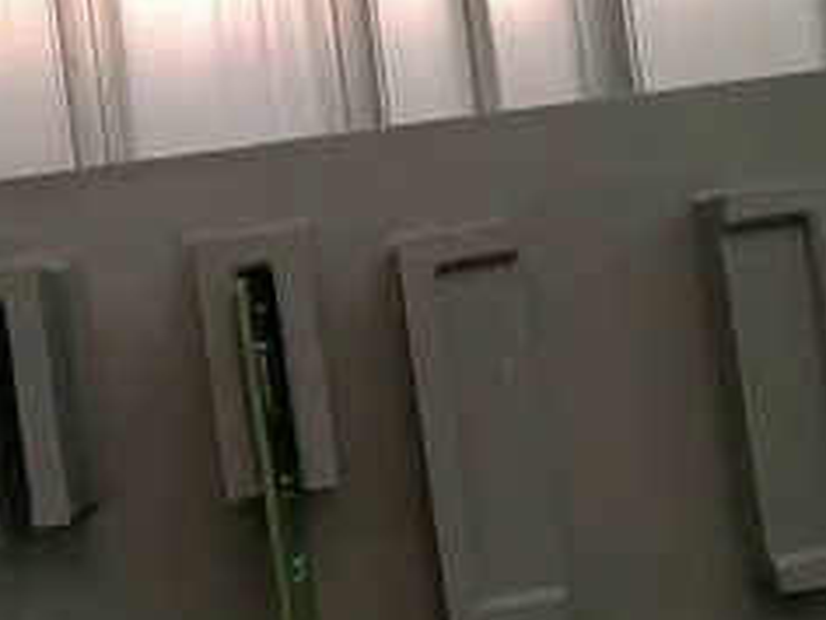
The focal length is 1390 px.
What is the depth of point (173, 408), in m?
0.207
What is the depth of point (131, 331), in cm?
20.7
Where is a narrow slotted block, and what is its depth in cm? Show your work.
Pixel: (778, 271)
Edge pixels: (766, 190), (824, 585)
Span in pixels = √((824 − 766)² + (585 − 190)²) = 399 px
Real span ≈ 5.7 cm
Depth = focal length × real span ÷ span in pixels = 1390 × 5.7 ÷ 399 = 19.9 cm
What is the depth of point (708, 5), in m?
0.218
